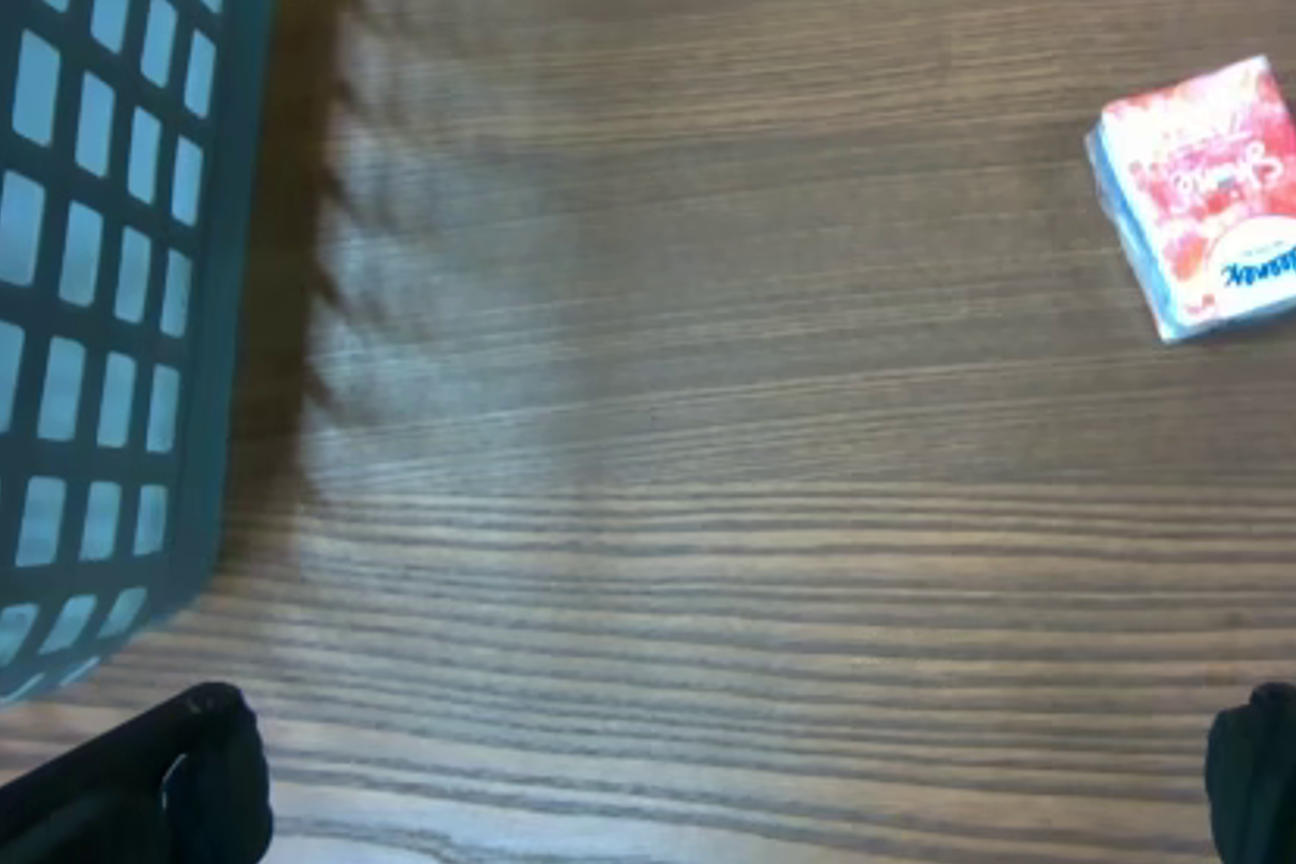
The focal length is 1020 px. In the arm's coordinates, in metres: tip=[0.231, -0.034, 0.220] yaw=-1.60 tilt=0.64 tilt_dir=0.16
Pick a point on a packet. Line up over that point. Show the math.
Packet: at (1213, 201)
Spot straight below the gripper: (853, 610)
Gap right in the picture ≈ 0.109 m
Gap up in the picture ≈ 0.121 m
Picture right, in the arm's axes = (cos(yaw), sin(yaw)) = (cos(-1.60), sin(-1.60)) = (-0.029, -1.000)
Picture up, in the arm's axes = (-sin(yaw), cos(yaw)) = (1.000, -0.029)
Move = gap right × picture right + gap up × picture up = 0.109 × (-0.029, -1.000) + 0.121 × (1.000, -0.029) = (0.118, -0.113) m
Goal = tip + move = (0.231, -0.034) + (0.118, -0.113) = (0.349, -0.147) m
Length of the move = √(0.118² + (-0.113)²) = 0.163 m
Lined up to begin with (within 0.02 m)? 0.163 ≥ 0.02, so no
